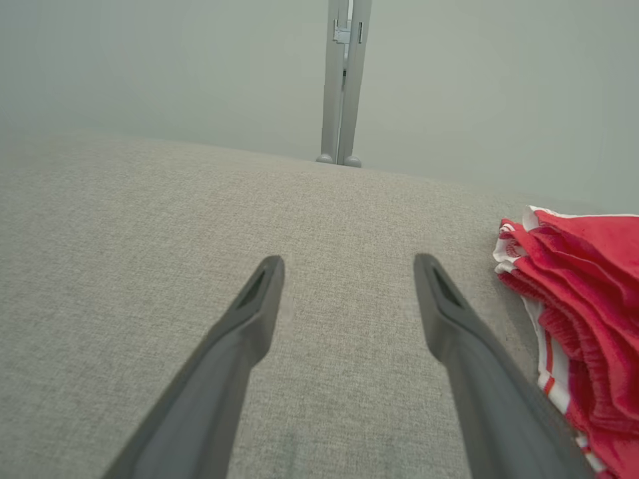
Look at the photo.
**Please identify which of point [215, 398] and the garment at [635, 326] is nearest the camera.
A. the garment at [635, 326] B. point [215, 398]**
B

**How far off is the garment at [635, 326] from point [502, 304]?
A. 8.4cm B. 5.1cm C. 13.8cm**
A

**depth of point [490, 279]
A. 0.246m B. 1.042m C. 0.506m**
A

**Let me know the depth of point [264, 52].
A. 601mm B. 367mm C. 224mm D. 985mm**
A

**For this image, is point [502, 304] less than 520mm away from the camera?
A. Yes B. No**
A

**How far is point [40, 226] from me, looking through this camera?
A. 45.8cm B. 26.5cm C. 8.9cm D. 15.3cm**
B

